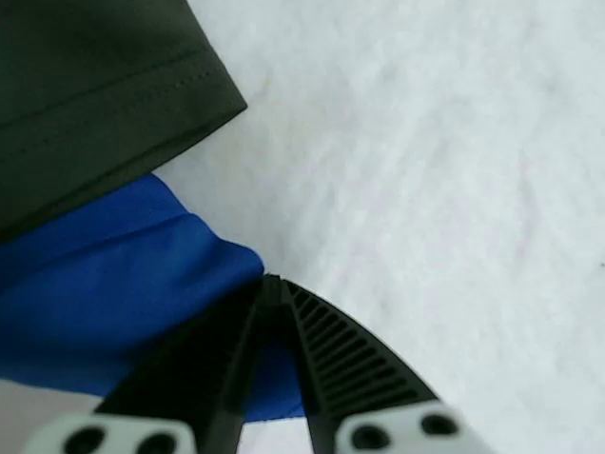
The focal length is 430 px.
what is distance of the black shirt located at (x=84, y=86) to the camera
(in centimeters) 9.8 centimeters.
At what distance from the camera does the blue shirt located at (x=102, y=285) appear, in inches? 4.0 inches.
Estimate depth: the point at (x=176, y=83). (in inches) 4.2 inches.
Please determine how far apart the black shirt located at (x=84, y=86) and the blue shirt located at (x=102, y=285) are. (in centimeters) 4.6 centimeters.
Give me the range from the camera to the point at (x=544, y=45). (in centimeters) 11.8 centimeters.
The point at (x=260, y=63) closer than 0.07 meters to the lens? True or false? False.
